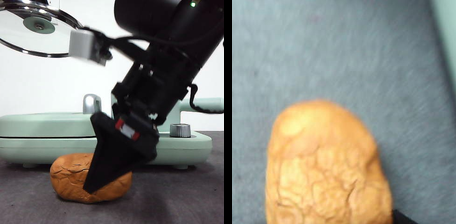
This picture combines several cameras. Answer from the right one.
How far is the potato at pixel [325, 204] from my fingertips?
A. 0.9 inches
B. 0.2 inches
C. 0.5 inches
A

